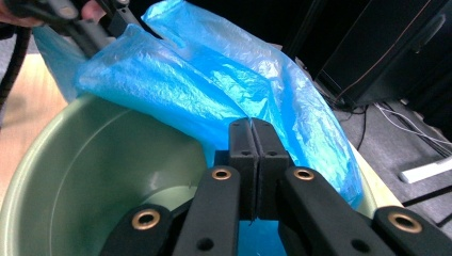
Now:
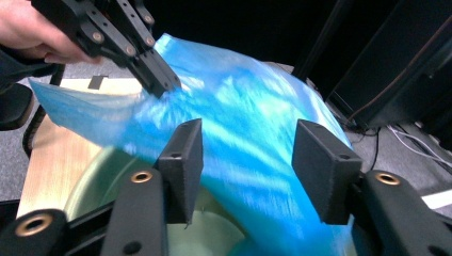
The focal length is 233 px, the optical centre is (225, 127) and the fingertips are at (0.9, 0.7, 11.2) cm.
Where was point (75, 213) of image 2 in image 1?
[30, 175]
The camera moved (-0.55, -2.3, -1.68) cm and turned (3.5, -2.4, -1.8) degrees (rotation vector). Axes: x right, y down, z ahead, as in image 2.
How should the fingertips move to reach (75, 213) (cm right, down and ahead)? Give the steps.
Same point in image 1: (30, 175)
Lens distortion: small
Without the rotation = (30, 175) rotated by (-3.5, 2.4, 1.8) degrees = (42, 182)
Parallax in x = 42 - 75 = -33 px
Pixels from centre = 42 - 225 = -183 px
Depth = (focal length * move right - pixels from centre * move ahead) / parallax = (233 * (-0.55) - (-183) * (-1.68)) / (-33) = (-128.15 - 307.44) / (-33) = -435.59 / (-33) = 13.2 cm
Right of the camera = (x - centre x) * depth / focal length = (75 - 225) * 13.2 / 233 = -8.5 cm
Down from the camera = (y - centre y) * depth / focal length = (213 - 127) * 13.2 / 233 = 4.9 cm
Offset = (right, down, depth) - fingertips = (-8.5, 4.9, 13.2) - (0.9, 0.7, 11.2) = (-9.4, 4.2, 2.0) cm
Is that point where the fingertips would close? no
